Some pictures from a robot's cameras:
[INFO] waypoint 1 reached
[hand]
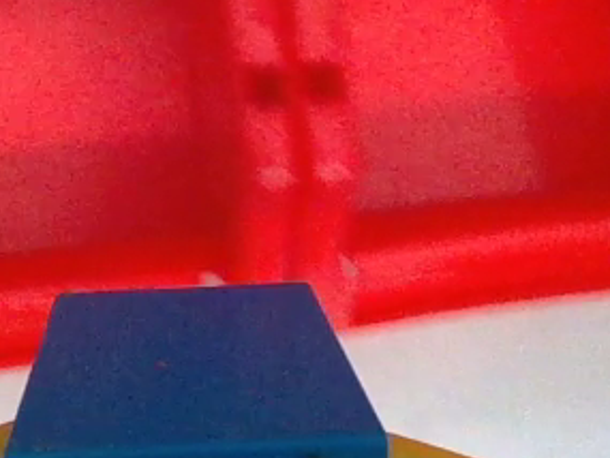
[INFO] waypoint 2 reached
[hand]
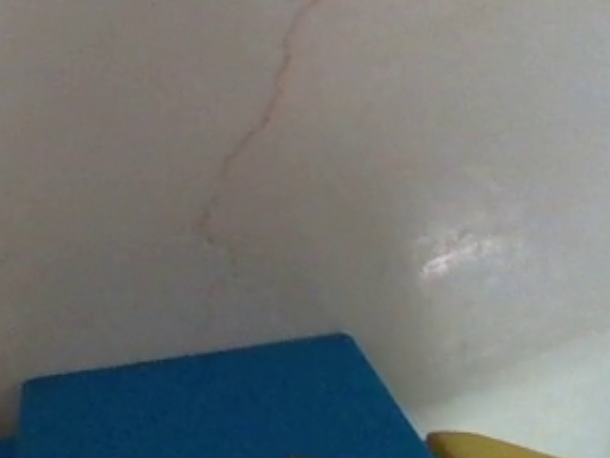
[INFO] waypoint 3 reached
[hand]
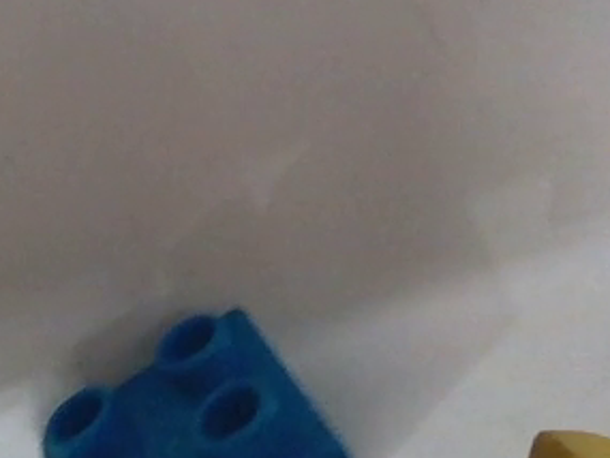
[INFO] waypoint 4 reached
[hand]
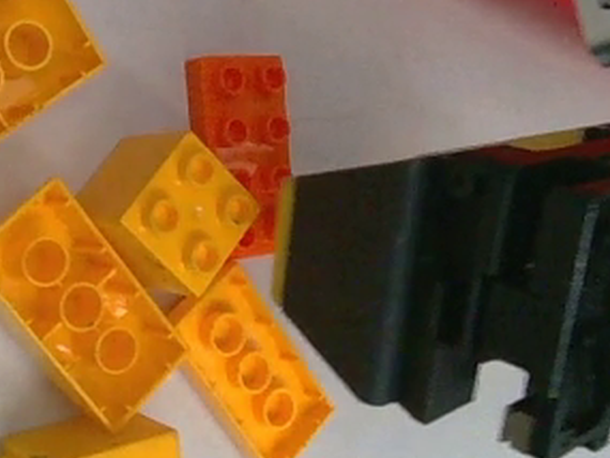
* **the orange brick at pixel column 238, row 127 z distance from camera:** 258 millimetres
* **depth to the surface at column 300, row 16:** 288 millimetres
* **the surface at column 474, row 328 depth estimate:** 188 millimetres
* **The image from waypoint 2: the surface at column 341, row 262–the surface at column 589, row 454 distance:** 46 millimetres
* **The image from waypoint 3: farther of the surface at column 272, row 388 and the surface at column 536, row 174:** The surface at column 536, row 174
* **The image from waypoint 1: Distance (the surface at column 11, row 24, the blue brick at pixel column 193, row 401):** 166 millimetres
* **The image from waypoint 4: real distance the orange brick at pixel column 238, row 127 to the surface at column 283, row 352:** 74 millimetres
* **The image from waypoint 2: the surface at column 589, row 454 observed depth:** 118 millimetres
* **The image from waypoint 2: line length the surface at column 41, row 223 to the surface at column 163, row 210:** 13 millimetres
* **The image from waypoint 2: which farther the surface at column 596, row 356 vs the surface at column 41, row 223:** The surface at column 596, row 356
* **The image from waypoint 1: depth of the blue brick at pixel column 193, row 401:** 72 millimetres
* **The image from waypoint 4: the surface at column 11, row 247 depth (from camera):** 206 millimetres
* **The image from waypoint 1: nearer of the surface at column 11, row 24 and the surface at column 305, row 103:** The surface at column 305, row 103
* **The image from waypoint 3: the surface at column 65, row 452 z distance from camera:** 95 millimetres
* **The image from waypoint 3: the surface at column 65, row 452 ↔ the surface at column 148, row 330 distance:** 19 millimetres
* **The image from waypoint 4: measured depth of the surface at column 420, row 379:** 198 millimetres
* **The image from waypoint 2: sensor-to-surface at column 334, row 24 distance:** 88 millimetres
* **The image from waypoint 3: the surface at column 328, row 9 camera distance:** 101 millimetres
